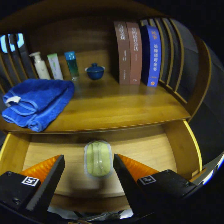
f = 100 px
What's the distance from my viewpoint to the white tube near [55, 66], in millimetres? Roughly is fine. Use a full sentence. Looking through the camera, the white tube near [55, 66] is about 297 millimeters away.
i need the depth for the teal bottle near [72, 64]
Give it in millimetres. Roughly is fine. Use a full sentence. The estimated depth of the teal bottle near [72, 64] from the camera is 314 millimeters.
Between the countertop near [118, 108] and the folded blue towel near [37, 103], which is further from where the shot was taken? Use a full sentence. Depth comparison of the folded blue towel near [37, 103] and the countertop near [118, 108]: the farther is the countertop.
